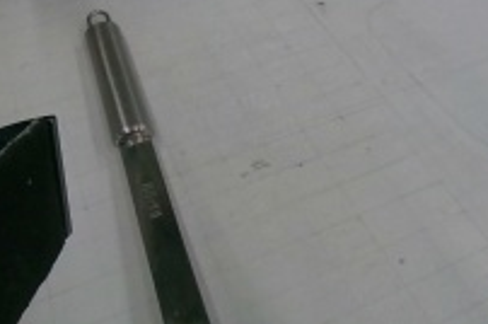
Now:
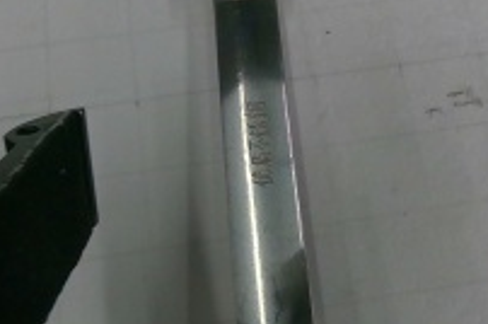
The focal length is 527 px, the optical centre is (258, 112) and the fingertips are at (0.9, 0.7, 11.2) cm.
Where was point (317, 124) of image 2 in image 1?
[185, 194]
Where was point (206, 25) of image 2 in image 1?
[118, 163]
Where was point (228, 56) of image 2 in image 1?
[130, 170]
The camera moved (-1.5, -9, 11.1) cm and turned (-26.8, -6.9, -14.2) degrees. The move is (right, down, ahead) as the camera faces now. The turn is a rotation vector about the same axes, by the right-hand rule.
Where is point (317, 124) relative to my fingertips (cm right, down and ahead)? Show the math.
Same point in image 1: (185, 194)
Lens distortion: small
Without the rotation = (185, 194) rotated by (26.8, 6.9, 14.2) degrees = (261, -70)
Shift in y = -70 - 124 = -194 px
Pixels from centre = -70 - 112 = -182 px
Depth = (focal length * move down - pixels from centre * move ahead) / shift = (527 * (-9) - (-182) * 11.1) / (-194) = (-4743 - (-2020.2)) / (-194) = -2722.8 / (-194) = 14.0 cm
Right of the camera = (x - centre x) * depth / focal length = (317 - 258) * 14.0 / 527 = 1.6 cm
Down from the camera = (y - centre y) * depth / focal length = (124 - 112) * 14.0 / 527 = 0.3 cm
Offset = (right, down, depth) - fingertips = (1.6, 0.3, 14.0) - (0.9, 0.7, 11.2) = (0.7, -0.4, 2.8) cm
Would the fingertips close on that exact spot? no
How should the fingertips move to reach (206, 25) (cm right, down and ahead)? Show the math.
Same point in image 1: (118, 163)
Lens distortion: small
Without the rotation = (118, 163) rotated by (26.8, 6.9, 14.2) degrees = (200, -120)
Shift in y = -120 - 25 = -145 px
Pixels from centre = -120 - 112 = -232 px
Depth = (focal length * move down - pixels from centre * move ahead) / shift = (527 * (-9) - (-232) * 11.1) / (-145) = (-4743 - (-2575.2)) / (-145) = -2167.8 / (-145) = 15.0 cm
Right of the camera = (x - centre x) * depth / focal length = (206 - 258) * 15.0 / 527 = -1.5 cm
Down from the camera = (y - centre y) * depth / focal length = (25 - 112) * 15.0 / 527 = -2.5 cm
Offset = (right, down, depth) - fingertips = (-1.5, -2.5, 15.0) - (0.9, 0.7, 11.2) = (-2.4, -3.2, 3.8) cm
Would the fingertips close on that exact spot? no
